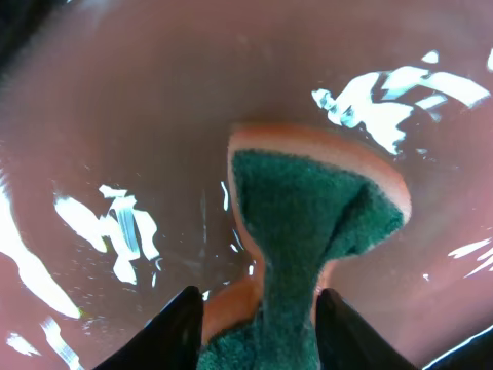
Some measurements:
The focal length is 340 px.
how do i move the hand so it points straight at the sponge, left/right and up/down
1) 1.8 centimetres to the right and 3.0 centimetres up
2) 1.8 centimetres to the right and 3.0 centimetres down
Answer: 1
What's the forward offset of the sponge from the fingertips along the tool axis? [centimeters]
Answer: 0.9 centimetres.
